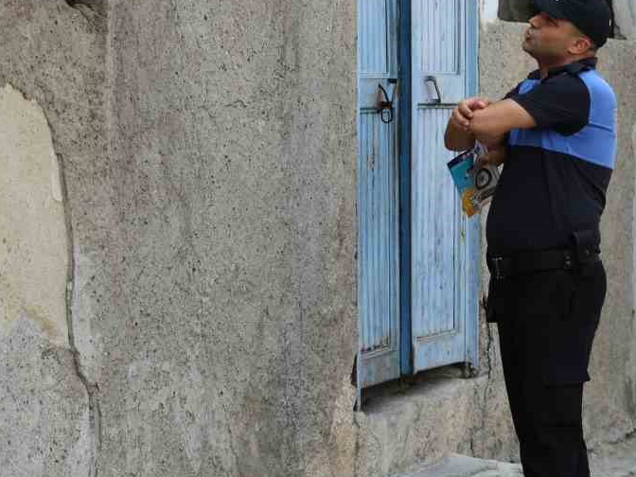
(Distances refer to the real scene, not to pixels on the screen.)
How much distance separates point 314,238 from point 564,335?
3.29 feet

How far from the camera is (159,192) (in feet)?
19.6

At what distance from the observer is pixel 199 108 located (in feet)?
20.3

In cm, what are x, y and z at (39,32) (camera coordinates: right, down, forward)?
(-67, -50, 537)

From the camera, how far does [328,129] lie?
7058mm

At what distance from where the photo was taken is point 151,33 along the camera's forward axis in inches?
233

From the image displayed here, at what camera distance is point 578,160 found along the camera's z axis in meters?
6.37

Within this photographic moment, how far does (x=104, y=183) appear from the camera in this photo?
5.70 meters

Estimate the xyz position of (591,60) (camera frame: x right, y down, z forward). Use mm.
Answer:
(786, -513, 6386)

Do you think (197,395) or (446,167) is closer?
(197,395)

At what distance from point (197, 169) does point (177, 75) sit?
291 mm

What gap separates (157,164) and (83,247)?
45 centimetres

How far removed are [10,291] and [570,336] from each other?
1.76 meters

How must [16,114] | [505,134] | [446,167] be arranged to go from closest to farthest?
[16,114] → [505,134] → [446,167]

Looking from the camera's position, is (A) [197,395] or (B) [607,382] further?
(B) [607,382]

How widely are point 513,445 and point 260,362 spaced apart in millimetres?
2442

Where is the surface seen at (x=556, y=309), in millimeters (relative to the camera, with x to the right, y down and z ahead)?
(672, 198, 6274)

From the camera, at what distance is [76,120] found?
5568 millimetres

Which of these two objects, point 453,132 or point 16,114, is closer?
point 16,114

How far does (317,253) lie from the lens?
6.98 m

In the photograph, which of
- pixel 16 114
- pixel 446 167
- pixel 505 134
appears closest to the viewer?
pixel 16 114

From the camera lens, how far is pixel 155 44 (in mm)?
5931

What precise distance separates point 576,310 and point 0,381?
1815 mm
